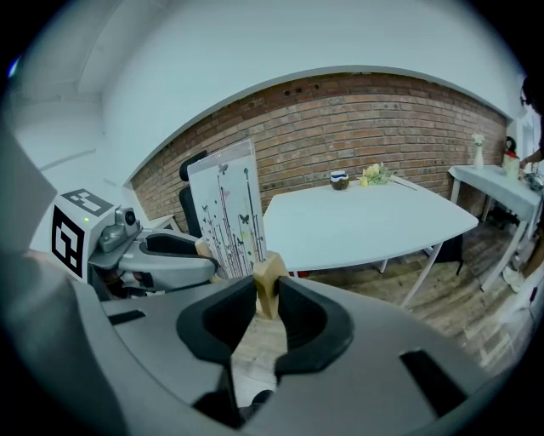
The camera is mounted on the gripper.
**Question:** Compute the depth of pixel (160, 266) in camera coordinates.
**Answer:** around 8.9 cm

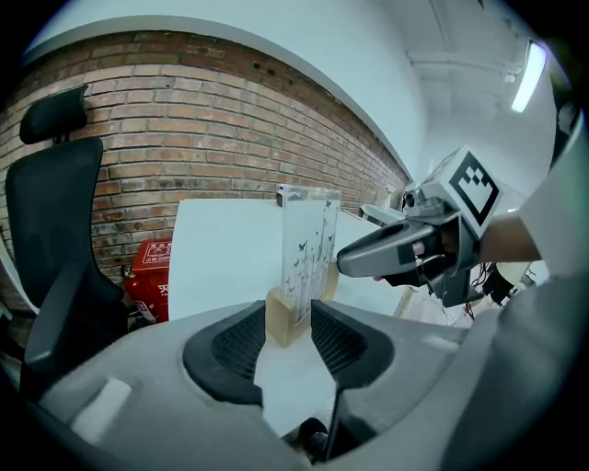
**Question:** Compute the depth of pixel (241, 212) in camera coordinates.
**Answer:** around 41.7 cm

